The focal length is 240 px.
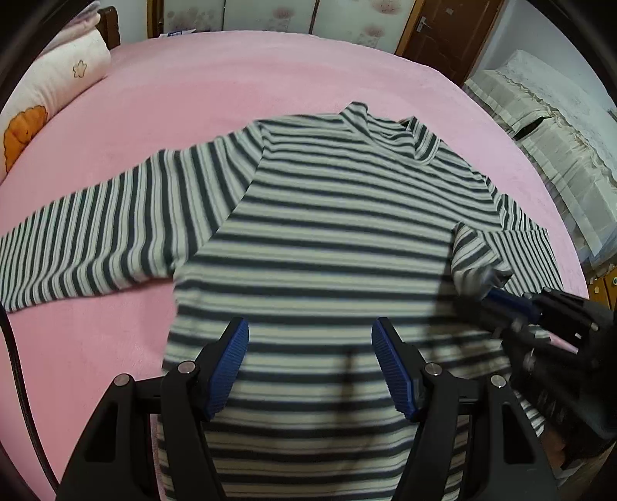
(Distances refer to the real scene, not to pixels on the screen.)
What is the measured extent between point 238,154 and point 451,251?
22.3 centimetres

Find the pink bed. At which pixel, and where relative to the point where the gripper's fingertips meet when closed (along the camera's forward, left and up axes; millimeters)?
[270, 77], offset (219, 70, 386)

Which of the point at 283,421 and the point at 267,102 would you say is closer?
the point at 283,421

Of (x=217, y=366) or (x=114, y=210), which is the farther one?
(x=114, y=210)

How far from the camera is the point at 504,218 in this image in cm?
24.9

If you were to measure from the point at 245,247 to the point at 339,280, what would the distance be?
69 mm

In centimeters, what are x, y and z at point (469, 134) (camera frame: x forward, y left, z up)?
(39.9, -37.9, 29.6)

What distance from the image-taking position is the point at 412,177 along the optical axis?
23.7cm

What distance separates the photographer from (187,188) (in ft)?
0.589

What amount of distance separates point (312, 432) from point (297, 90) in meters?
0.447

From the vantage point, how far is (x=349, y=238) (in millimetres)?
180

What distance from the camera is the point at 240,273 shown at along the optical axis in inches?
6.01

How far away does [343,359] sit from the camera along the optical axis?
139 mm

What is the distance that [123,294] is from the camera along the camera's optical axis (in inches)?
5.35

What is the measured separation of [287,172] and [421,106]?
0.446 m

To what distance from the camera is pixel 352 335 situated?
0.483ft

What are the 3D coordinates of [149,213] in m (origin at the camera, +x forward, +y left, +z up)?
(0.163, 0.132, 0.040)

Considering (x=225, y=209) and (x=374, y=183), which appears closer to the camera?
(x=225, y=209)
